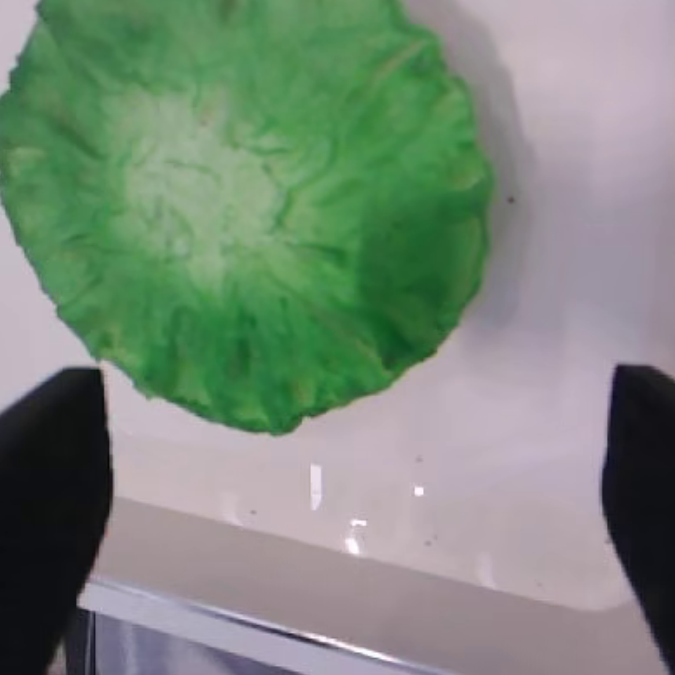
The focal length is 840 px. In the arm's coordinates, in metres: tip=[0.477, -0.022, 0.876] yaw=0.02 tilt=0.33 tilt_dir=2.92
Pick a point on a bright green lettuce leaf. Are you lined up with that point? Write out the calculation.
Bright green lettuce leaf: at (243, 183)
Spot straight below the gripper: (450, 281)
Gap right in the image ≈ -0.051 m
Gap up in the image ≈ 0.016 m
Image right, in the arm's axes = (cos(yaw), sin(yaw)) = (cos(0.02), sin(0.02)) = (1.000, 0.020)
Image up, in the arm's axes = (-sin(yaw), cos(yaw)) = (-0.020, 1.000)
Move = gap right × image right + gap up × image up = -0.051 × (1.000, 0.020) + 0.016 × (-0.020, 1.000) = (-0.051, 0.015) m
Target = tip + move = (0.477, -0.022) + (-0.051, 0.015) = (0.426, -0.007) m
Length of the move = √((-0.051)² + 0.015²) = 0.053 m
Lined up (within 0.02 m)? 0.053 ≥ 0.02, so no
